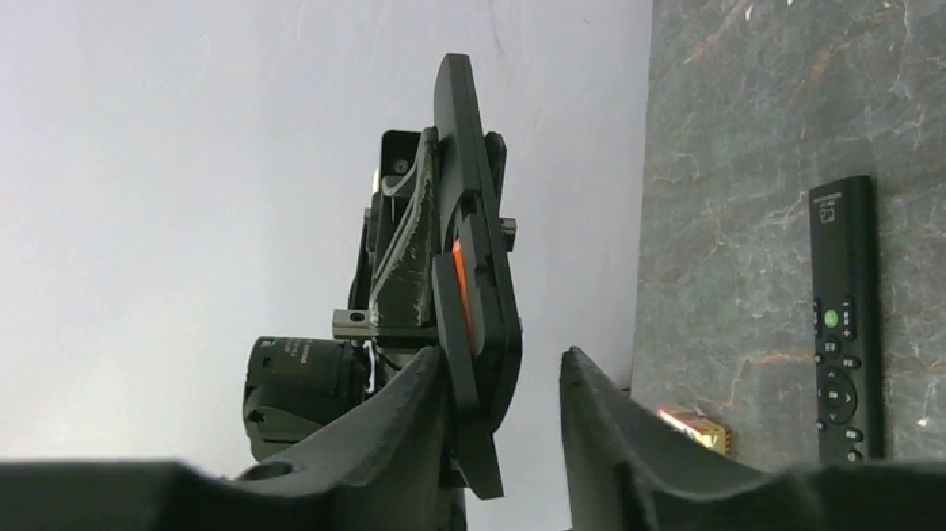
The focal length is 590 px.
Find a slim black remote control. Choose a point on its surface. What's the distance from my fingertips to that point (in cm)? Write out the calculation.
Where the fingertips would meet: at (501, 357), depth ≈ 15.0 cm
Slim black remote control: at (843, 218), depth ≈ 29.5 cm
Ahead = object depth - fingertip depth = 29.5 - 15.0 = 14.5 cm
Right of the fingertips ≈ 17.2 cm
Down from the fingertips ≈ -5.4 cm
Distance = √(ahead² + right² + down²) = √(14.5² + 17.2² + (-5.4)²) = 23.1 cm
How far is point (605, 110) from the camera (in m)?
0.662
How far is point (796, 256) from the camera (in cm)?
35.6
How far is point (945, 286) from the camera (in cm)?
25.3
